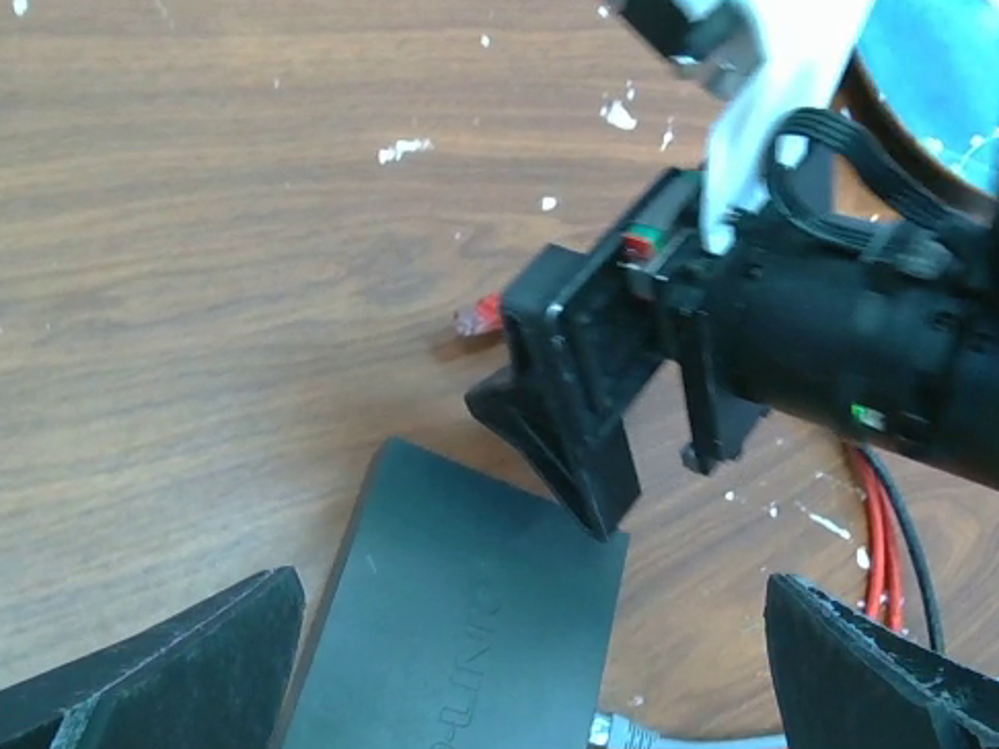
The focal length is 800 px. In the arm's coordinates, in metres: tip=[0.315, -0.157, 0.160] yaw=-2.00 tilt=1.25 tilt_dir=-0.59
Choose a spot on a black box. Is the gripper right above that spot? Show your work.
Black box: pixel (440, 739)
Where the gripper would land: (374, 664)
Offset right in the picture ~ 0.023 m
Offset up in the picture ~ -0.021 m
Picture right, in the arm's axes = (cos(yaw), sin(yaw)) = (cos(-2.00), sin(-2.00)) = (-0.416, -0.909)
Picture up, in the arm's axes = (-sin(yaw), cos(yaw)) = (0.909, -0.416)
Move = offset right * picture right + offset up * picture up = 0.023 * (-0.416, -0.909) + (-0.021) * (0.909, -0.416) = (-0.029, -0.012) m
New position = tip + move = (0.315, -0.157) + (-0.029, -0.012) = (0.286, -0.169) m
Length of the move = sqrt((-0.029)**2 + (-0.012)**2) = 0.031 m
Lined up (within 0.02 m)? 0.031 >= 0.02, so no
